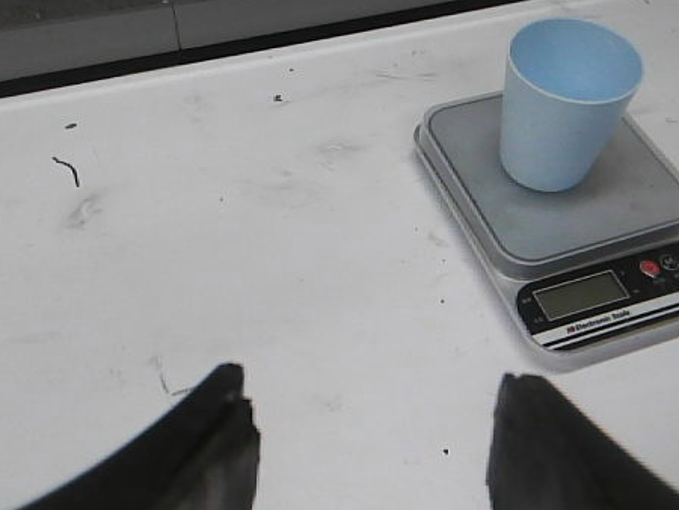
The point at (x=12, y=103) has a depth from the camera of 21.8 inches.
The straight-line distance between the point at (x=23, y=314) and the point at (x=186, y=276) is 3.6 inches.
The range from the camera to the point at (x=23, y=314) is 17.3 inches.
The estimated depth of the point at (x=607, y=83) from the camera is 16.5 inches.
The z-distance from the camera to the point at (x=27, y=305) is 17.5 inches.
